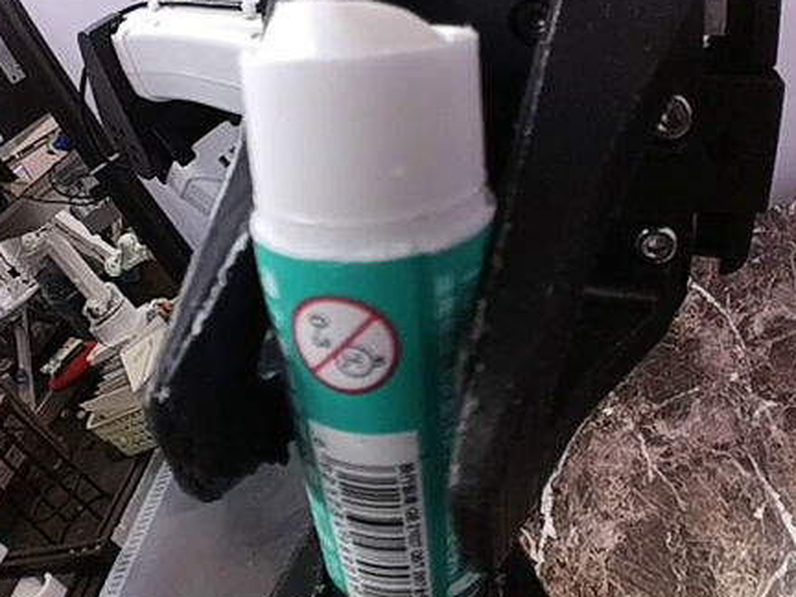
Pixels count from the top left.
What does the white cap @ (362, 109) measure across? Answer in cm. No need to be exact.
2 cm
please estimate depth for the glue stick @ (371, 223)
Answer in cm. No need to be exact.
5 cm
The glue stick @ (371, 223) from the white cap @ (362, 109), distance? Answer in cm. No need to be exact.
1 cm
